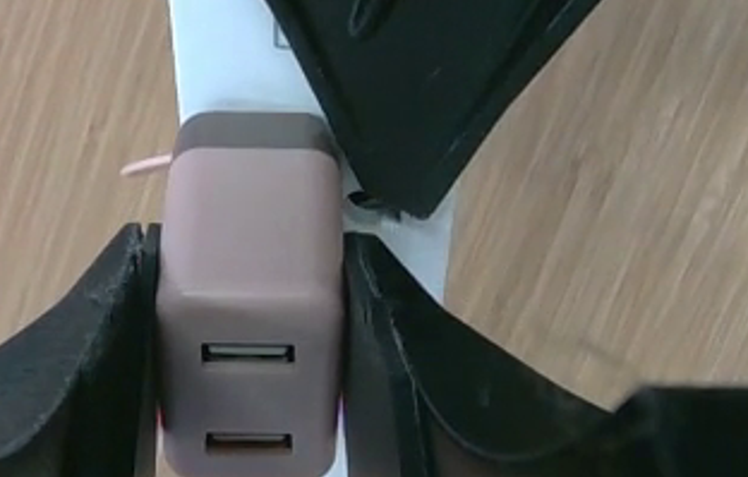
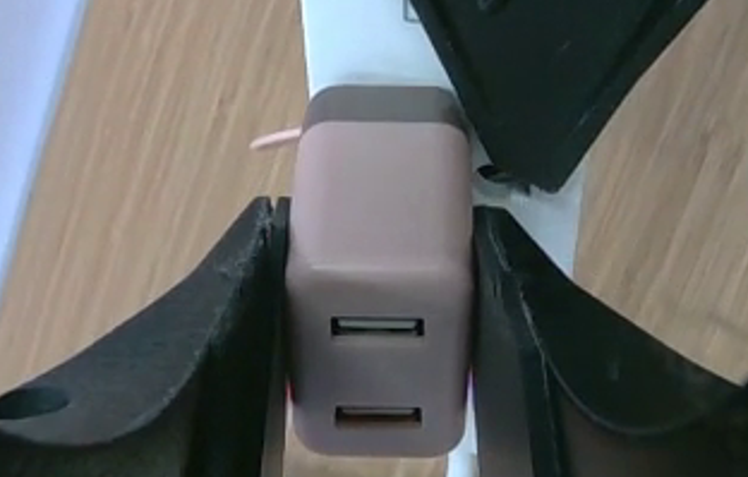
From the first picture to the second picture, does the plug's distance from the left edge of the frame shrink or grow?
grow
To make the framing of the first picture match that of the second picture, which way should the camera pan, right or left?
left
